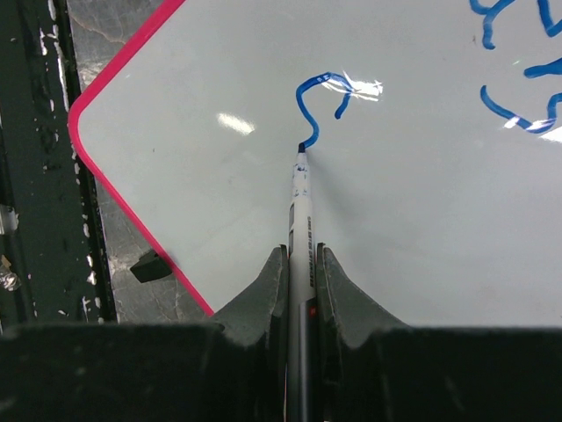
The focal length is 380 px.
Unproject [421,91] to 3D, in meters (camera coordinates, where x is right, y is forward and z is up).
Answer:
(0.057, 0.149, 0.048)

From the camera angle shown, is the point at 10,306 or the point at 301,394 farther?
the point at 10,306

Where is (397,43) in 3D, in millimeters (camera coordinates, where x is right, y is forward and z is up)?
(45, 144, 65)

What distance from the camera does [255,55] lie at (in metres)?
0.167

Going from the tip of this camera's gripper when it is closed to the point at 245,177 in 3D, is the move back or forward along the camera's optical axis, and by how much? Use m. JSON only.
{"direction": "forward", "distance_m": 0.050}

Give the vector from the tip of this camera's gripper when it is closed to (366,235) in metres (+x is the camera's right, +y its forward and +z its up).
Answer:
(0.033, 0.039, 0.005)

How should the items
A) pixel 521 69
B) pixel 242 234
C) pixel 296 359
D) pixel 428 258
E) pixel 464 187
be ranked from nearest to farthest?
pixel 296 359 → pixel 521 69 → pixel 464 187 → pixel 428 258 → pixel 242 234

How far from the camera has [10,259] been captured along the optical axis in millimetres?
256

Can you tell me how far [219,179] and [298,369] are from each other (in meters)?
0.129

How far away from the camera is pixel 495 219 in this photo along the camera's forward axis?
160 mm

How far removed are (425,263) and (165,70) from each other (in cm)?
15.8

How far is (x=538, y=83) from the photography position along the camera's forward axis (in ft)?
0.434

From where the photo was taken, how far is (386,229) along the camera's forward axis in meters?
0.182

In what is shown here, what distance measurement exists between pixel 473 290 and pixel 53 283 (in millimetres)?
260

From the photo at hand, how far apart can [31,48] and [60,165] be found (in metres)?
0.073

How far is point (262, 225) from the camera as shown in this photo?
0.688 feet

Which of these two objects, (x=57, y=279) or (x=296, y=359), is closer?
(x=296, y=359)

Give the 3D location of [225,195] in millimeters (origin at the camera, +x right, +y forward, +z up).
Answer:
(-30, 210, 8)

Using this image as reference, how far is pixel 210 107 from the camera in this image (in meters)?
0.188

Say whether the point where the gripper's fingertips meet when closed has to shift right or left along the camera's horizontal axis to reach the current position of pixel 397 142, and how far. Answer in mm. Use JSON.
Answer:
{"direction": "right", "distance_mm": 41}

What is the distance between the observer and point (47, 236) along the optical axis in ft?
0.852

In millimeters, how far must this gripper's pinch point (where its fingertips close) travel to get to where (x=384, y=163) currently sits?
57

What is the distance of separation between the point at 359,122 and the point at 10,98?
8.69 inches

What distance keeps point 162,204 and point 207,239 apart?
0.034 m

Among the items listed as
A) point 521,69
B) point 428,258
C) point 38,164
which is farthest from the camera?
point 38,164

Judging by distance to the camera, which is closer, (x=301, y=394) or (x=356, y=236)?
(x=301, y=394)

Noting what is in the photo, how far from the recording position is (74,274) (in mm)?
265
